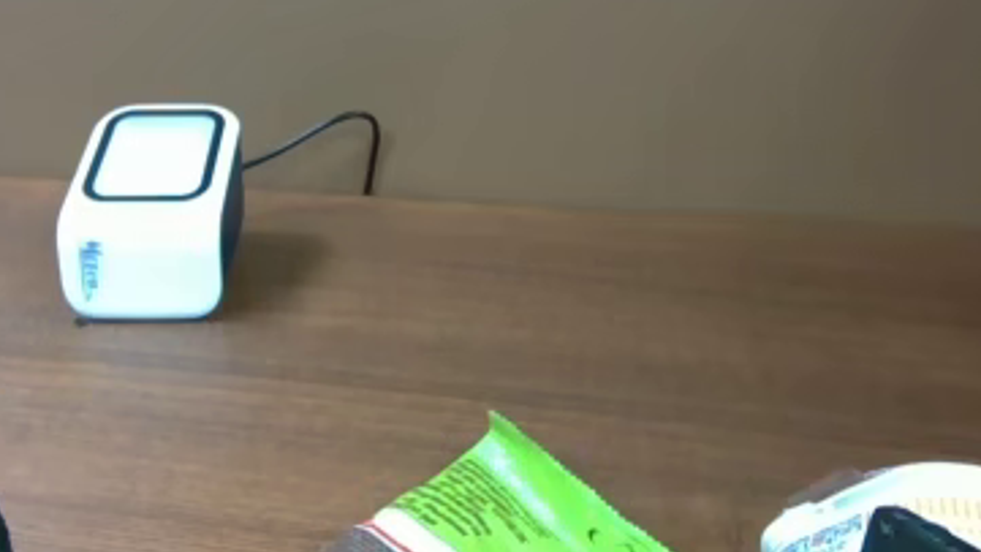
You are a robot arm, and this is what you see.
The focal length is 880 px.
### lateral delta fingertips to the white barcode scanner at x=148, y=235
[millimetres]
It comes to 155 millimetres left.

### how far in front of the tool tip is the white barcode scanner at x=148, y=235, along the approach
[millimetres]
Something like 356 millimetres.

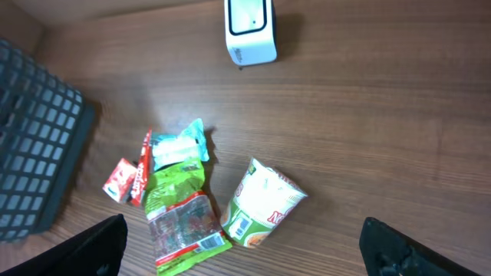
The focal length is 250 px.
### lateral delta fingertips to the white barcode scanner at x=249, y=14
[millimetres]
It comes to 8 millimetres right.

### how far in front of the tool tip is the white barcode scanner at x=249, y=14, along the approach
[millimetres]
Something like 422 millimetres.

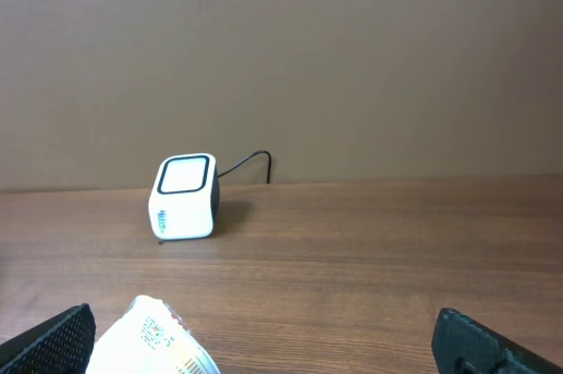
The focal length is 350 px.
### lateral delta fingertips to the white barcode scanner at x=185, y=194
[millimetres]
It comes to 111 millimetres left.

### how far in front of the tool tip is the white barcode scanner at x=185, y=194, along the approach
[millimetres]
Something like 375 millimetres.

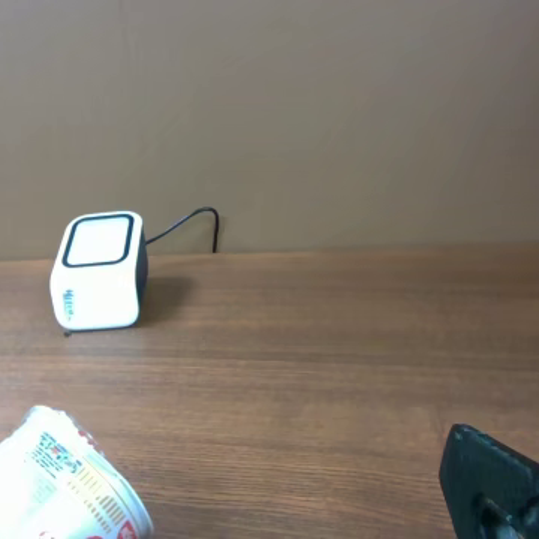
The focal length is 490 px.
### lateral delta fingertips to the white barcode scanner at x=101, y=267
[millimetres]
It comes to 111 millimetres left.

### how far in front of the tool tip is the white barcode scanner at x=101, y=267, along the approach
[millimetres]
Something like 375 millimetres.

